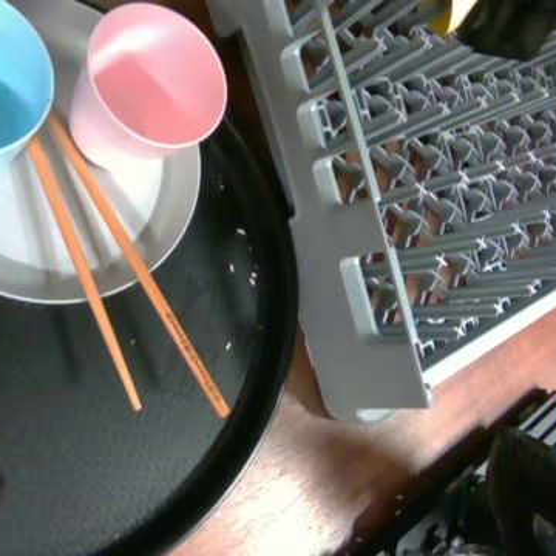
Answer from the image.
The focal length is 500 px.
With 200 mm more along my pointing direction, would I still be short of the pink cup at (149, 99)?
Yes
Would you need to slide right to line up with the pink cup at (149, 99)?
No
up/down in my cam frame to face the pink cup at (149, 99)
Up
